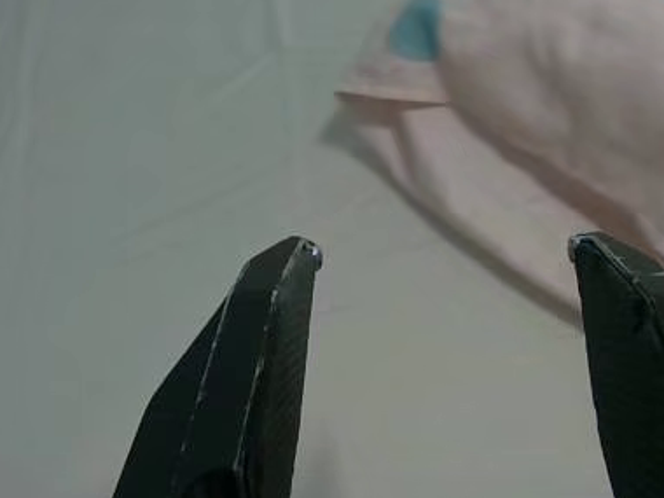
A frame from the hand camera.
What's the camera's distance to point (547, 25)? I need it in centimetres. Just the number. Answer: 34.8
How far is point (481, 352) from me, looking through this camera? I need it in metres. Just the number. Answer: 0.399
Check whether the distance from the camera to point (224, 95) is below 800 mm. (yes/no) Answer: yes
